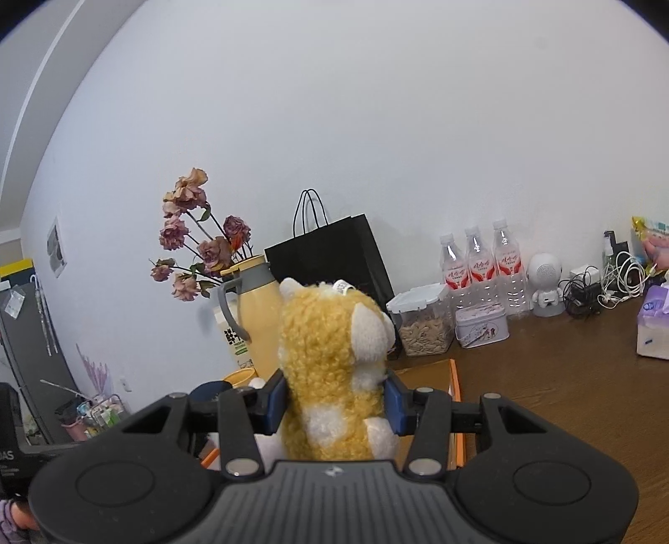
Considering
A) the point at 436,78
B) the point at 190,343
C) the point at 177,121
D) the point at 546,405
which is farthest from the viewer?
the point at 190,343

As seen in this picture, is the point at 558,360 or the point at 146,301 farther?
the point at 146,301

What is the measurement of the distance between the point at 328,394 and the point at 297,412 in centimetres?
1.6

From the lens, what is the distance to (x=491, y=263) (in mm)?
611

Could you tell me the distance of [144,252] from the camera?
3.521 feet

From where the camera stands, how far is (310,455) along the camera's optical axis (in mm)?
115

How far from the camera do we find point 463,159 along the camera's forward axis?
604mm

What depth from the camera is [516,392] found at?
15.40 inches

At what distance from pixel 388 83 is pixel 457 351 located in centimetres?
63.5

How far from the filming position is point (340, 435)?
0.370 feet

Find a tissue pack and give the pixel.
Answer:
(652, 322)

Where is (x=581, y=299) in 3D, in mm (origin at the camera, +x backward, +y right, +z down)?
(-518, 532, -7)

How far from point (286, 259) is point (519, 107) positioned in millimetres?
672

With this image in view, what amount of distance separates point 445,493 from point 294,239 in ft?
2.290

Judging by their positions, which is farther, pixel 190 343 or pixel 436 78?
pixel 190 343

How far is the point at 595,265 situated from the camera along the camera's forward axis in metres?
0.545

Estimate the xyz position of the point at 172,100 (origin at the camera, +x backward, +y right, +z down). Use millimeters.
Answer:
(-828, -584, -725)

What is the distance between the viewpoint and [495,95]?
52.3 cm
